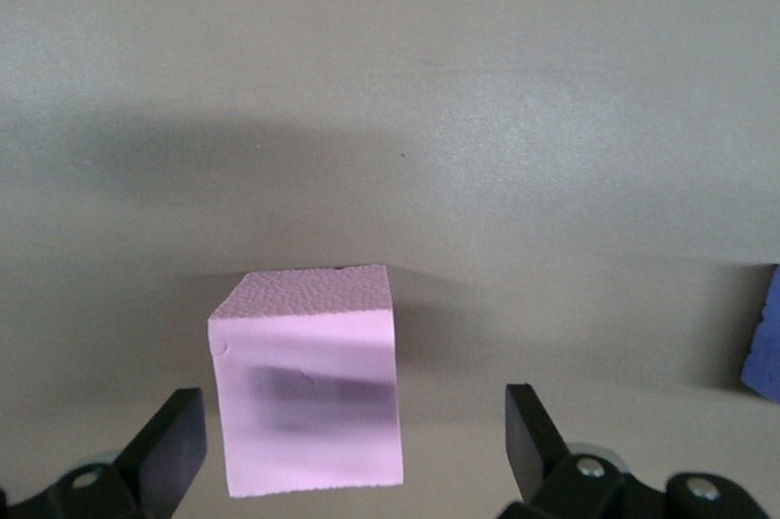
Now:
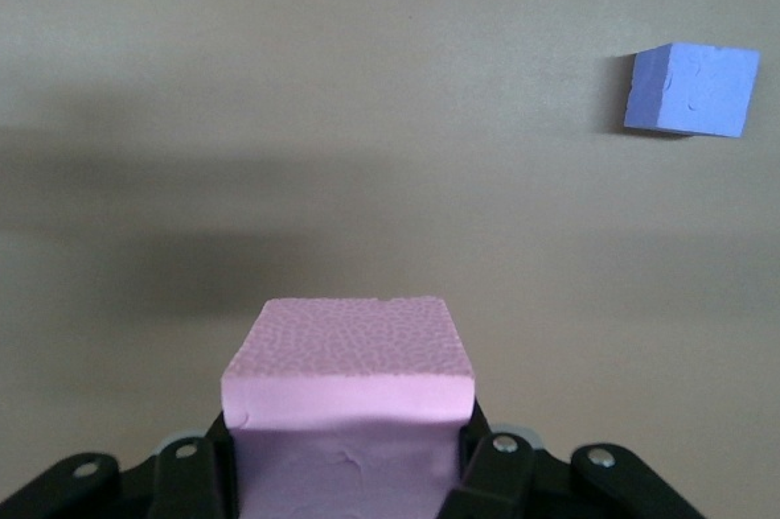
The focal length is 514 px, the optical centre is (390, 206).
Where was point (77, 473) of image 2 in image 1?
on the gripper
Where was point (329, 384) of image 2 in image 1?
moved
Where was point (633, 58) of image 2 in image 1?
[771, 273]
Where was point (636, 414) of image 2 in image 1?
out of view
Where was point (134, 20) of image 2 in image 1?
out of view
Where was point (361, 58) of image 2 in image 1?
[303, 220]
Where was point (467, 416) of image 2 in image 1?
on the gripper
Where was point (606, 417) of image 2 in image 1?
out of view
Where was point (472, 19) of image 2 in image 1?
[510, 174]
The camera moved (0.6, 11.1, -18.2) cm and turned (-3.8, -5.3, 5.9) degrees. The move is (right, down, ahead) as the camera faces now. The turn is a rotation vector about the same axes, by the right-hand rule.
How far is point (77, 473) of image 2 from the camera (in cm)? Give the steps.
Same point in image 1: it moves with the camera, so can't triangulate
Estimated depth ≈ 10.1 cm
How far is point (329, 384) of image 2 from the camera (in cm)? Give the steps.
Same point in image 1: it moved, so can't triangulate
Estimated depth ≈ 11.3 cm
